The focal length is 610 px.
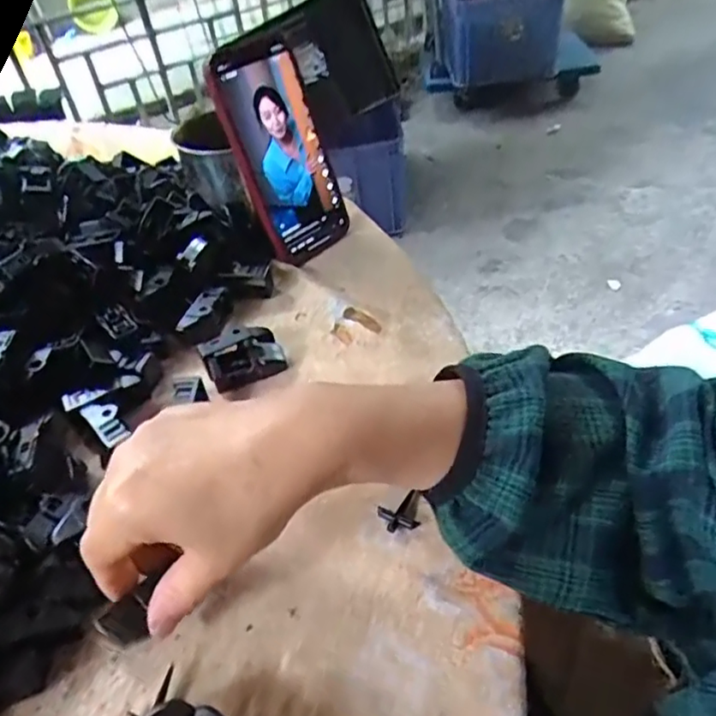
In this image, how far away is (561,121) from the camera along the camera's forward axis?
2446 mm

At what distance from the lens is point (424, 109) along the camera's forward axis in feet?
8.704

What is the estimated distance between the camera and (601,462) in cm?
29.0

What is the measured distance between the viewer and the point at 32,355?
0.388 m

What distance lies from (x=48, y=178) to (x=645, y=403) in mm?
468

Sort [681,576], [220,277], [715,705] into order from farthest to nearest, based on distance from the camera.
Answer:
[220,277], [681,576], [715,705]

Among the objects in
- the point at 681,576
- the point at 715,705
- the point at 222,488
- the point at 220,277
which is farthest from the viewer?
the point at 220,277

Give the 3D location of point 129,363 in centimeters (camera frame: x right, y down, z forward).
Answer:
(-14.9, 0.4, 39.7)

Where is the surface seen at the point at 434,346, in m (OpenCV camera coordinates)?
(0.052, -0.008, 0.415)

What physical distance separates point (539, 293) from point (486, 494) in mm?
1630

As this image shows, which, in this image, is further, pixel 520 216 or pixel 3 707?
pixel 520 216

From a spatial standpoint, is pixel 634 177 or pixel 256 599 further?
pixel 634 177

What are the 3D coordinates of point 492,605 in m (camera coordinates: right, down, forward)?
(0.062, 0.114, 0.280)

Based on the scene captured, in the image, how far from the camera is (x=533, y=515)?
284mm

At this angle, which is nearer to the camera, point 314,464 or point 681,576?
point 314,464

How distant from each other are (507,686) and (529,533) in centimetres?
6.5

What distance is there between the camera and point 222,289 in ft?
1.470

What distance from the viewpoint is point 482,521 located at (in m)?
0.270

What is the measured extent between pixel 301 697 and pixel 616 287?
1.683 meters

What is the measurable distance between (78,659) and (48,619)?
0.076 ft

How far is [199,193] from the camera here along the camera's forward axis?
1.666 ft

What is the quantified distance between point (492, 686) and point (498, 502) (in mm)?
76

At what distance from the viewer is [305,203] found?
0.493 metres
